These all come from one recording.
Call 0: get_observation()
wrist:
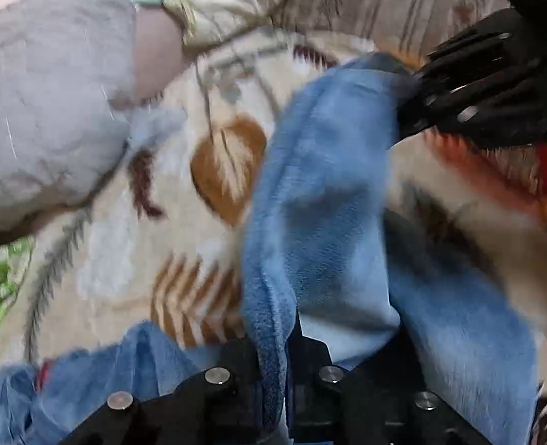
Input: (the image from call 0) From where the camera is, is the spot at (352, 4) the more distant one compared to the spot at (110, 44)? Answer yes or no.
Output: yes
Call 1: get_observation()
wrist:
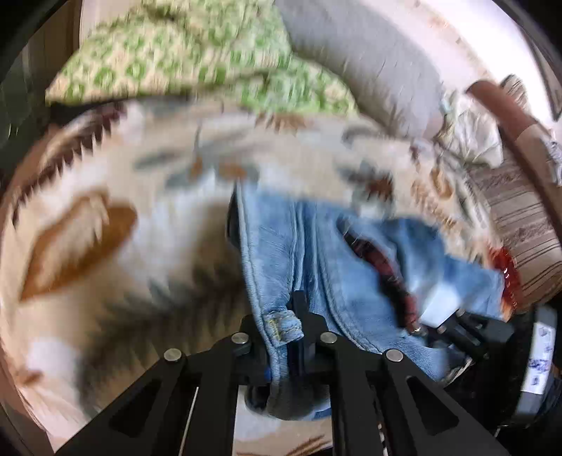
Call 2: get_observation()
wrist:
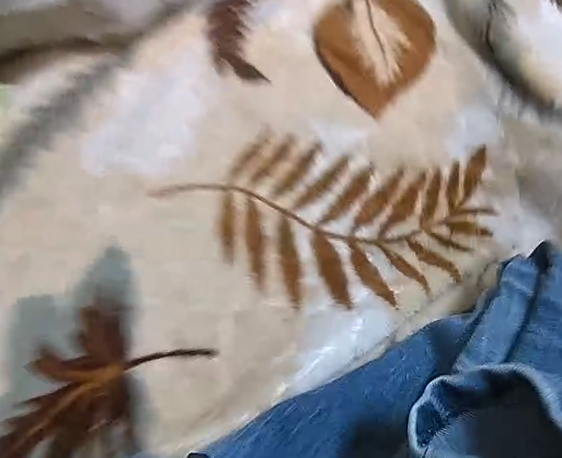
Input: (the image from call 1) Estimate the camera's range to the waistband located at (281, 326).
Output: That's 8.7 cm.
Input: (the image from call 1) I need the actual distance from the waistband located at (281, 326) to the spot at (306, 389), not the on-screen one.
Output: Somewhere around 3.2 cm.
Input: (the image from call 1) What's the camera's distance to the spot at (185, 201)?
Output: About 20.2 cm.
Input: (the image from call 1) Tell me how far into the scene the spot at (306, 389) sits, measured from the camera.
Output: Roughly 7.8 cm from the viewpoint.
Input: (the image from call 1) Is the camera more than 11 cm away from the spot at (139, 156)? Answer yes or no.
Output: yes
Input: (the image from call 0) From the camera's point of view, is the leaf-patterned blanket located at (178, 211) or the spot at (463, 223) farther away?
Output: The leaf-patterned blanket located at (178, 211) sits farther back.
